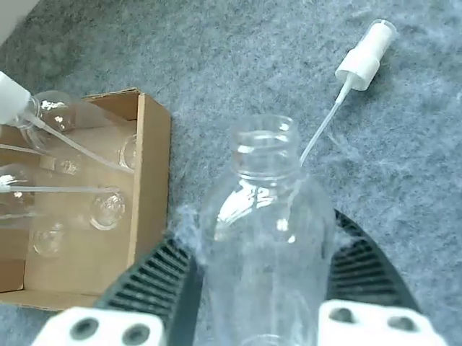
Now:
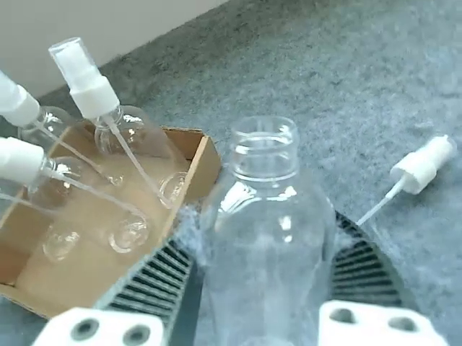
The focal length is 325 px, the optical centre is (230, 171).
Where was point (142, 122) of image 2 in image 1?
[65, 105]
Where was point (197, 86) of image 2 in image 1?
[120, 30]
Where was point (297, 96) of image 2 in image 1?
[226, 15]
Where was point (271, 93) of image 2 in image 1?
[199, 18]
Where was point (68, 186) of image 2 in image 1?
[20, 194]
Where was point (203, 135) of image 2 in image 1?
[138, 94]
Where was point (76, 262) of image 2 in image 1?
[69, 250]
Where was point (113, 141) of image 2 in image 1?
[44, 135]
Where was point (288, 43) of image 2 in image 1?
out of view
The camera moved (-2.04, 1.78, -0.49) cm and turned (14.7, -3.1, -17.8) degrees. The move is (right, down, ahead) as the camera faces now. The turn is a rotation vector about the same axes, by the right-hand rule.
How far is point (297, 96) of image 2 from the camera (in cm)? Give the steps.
Match in image 1: (226, 15)
Lens distortion: small
Corrected for the turn = (226, 15) rotated by (-14.7, 3.1, 17.8) degrees = (275, 115)
Parallax in x = 275 - 297 = -22 px
Pixels from centre = 275 - 230 = 45 px
Depth = (focal length * move right - pixels from centre * move ahead) / parallax = (325 * (-2.04) - 45 * (-0.49)) / (-22) = (-663 - (-22.05)) / (-22) = -640.95 / (-22) = 29.1 cm
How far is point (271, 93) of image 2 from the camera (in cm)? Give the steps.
Match in image 1: (199, 18)
Lens distortion: small
Corrected for the turn = (199, 18) rotated by (-14.7, 3.1, 17.8) degrees = (250, 110)
Parallax in x = 250 - 271 = -21 px
Pixels from centre = 250 - 230 = 20 px
Depth = (focal length * move right - pixels from centre * move ahead) / parallax = (325 * (-2.04) - 20 * (-0.49)) / (-21) = (-663 - (-9.8)) / (-21) = -653.2 / (-21) = 31.1 cm
